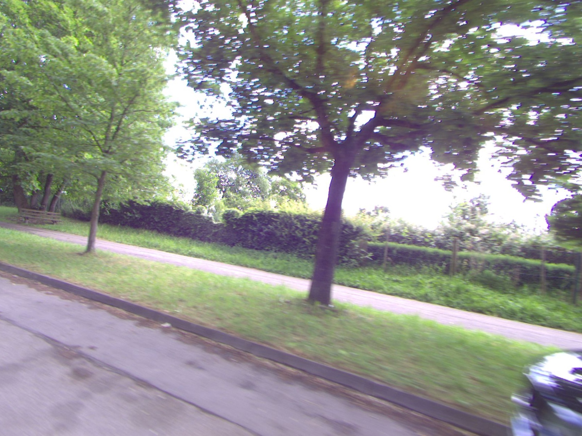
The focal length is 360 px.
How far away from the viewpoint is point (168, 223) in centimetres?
1991

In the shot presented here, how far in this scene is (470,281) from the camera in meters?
12.0

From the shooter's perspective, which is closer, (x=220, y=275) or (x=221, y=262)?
(x=220, y=275)

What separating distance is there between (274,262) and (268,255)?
98cm

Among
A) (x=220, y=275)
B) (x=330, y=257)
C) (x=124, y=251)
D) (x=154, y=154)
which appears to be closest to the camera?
(x=330, y=257)

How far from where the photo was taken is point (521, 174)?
703cm

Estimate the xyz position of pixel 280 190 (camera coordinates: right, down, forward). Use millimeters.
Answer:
(-834, -2082, 28066)

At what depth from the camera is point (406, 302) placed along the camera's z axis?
10.9 metres

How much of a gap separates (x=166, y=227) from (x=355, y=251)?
11.3m

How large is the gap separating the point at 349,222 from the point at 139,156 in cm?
842

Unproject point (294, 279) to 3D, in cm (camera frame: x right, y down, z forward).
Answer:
(11, 208, 1253)

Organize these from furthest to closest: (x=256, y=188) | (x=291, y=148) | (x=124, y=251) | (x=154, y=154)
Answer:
(x=256, y=188) → (x=124, y=251) → (x=154, y=154) → (x=291, y=148)

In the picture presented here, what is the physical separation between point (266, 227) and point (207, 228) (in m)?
3.64

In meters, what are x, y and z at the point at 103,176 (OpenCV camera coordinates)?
(-5.03, -1.06, 9.39)

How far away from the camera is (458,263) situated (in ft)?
40.2

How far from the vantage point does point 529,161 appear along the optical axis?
20.8ft

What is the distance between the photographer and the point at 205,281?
7.94 meters

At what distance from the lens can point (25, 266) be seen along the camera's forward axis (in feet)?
22.6

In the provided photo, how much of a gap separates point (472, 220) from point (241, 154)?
431 inches

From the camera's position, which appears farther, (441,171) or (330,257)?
(441,171)

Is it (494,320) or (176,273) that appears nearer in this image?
(176,273)

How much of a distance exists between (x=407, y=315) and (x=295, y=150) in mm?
4627

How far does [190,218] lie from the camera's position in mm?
18974
